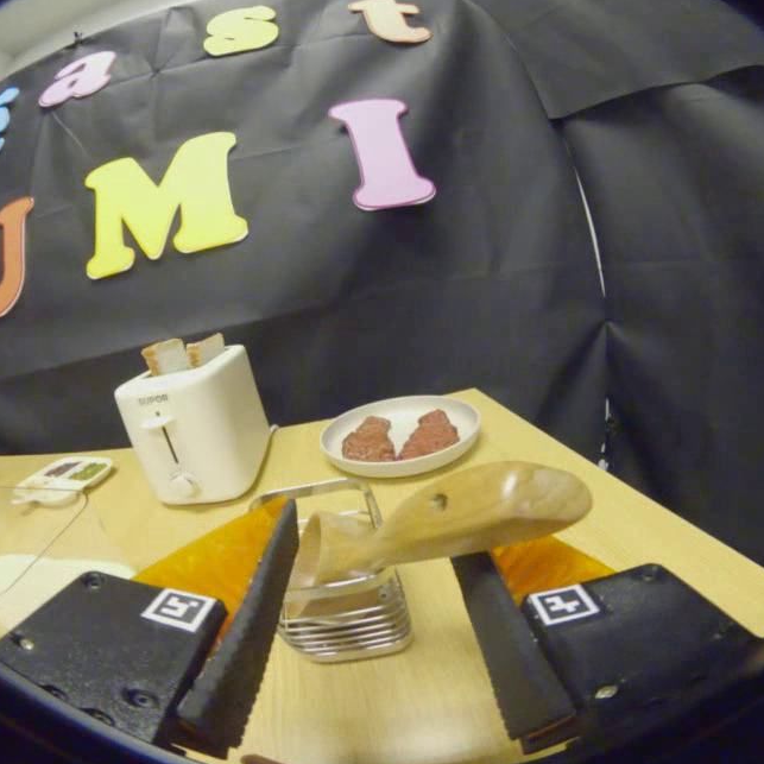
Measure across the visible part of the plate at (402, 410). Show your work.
True size ≈ 20.1 cm
Opposite edges: (322, 447), (479, 426)
Apparent size = √((479 - 322)² + (447 - 426)²) = 158 px
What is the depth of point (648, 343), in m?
0.65
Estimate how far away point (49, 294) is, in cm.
61.8
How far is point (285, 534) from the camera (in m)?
0.12
